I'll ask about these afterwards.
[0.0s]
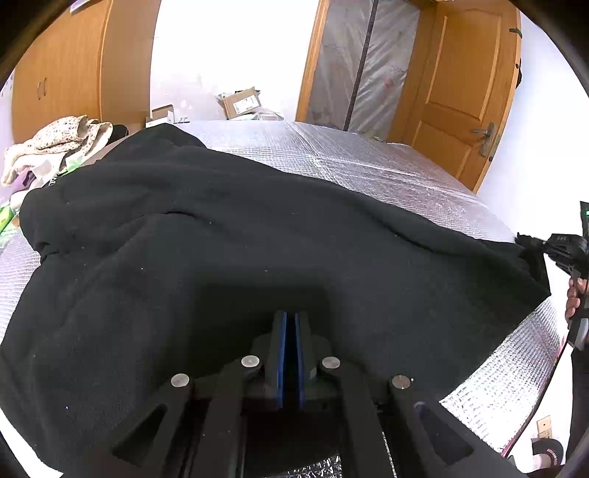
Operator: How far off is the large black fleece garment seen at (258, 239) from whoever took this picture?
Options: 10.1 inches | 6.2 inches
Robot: 6.2 inches
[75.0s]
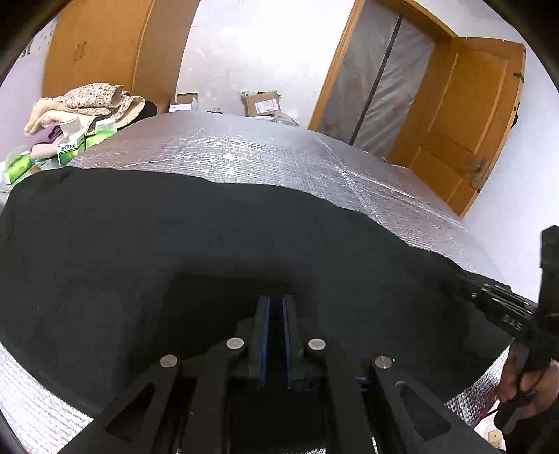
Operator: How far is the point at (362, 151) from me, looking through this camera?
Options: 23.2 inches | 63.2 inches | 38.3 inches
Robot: 23.2 inches
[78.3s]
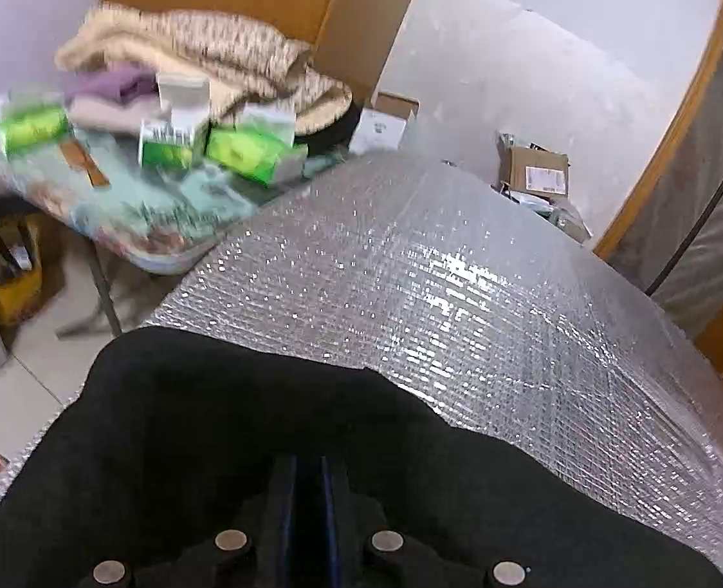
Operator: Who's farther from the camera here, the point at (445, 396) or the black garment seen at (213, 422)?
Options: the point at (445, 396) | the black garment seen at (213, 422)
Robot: the point at (445, 396)
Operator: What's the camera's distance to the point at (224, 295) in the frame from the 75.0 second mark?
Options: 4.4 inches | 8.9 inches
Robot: 4.4 inches
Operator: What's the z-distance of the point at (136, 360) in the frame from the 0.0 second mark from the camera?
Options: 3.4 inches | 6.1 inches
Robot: 3.4 inches
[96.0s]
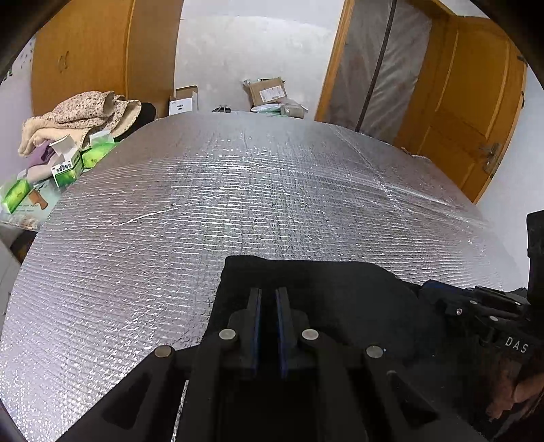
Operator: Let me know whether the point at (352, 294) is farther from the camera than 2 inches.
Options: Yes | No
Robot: Yes
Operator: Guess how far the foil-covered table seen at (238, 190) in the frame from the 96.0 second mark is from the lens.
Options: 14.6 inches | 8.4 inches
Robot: 8.4 inches
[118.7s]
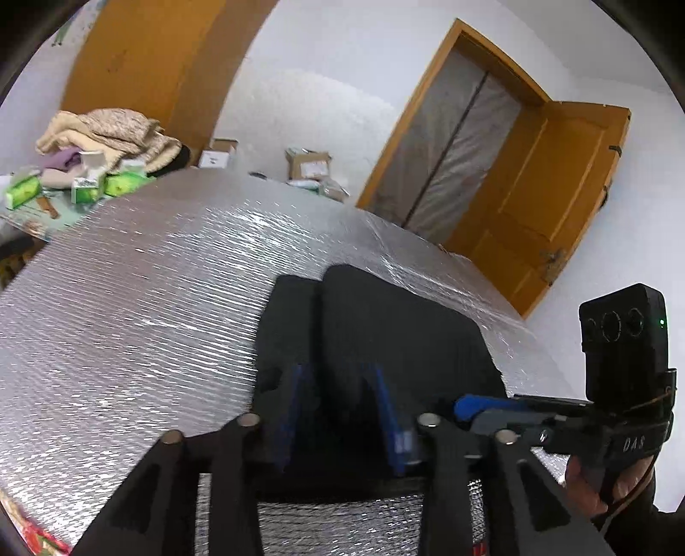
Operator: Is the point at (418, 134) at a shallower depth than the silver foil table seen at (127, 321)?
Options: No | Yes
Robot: No
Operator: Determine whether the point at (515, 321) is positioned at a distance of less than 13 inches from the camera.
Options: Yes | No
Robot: No
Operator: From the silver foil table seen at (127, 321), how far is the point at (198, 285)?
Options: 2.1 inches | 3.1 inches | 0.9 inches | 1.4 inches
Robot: 3.1 inches
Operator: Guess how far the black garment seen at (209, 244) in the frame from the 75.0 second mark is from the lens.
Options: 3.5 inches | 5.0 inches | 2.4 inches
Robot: 5.0 inches
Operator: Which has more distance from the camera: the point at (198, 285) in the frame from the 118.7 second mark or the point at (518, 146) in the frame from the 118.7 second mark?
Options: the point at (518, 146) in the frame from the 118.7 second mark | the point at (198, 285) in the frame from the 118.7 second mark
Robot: the point at (518, 146) in the frame from the 118.7 second mark
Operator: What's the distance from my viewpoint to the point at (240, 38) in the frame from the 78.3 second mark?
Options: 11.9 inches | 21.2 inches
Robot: 21.2 inches
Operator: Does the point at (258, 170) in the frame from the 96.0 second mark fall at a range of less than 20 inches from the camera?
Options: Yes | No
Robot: Yes
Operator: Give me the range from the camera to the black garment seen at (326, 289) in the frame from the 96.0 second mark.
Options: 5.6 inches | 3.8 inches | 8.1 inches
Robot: 5.6 inches
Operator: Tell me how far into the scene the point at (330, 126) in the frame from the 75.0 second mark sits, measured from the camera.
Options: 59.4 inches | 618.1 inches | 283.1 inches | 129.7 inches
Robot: 59.4 inches
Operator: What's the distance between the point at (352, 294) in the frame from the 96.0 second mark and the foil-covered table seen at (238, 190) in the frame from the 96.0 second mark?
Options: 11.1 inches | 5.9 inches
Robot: 5.9 inches
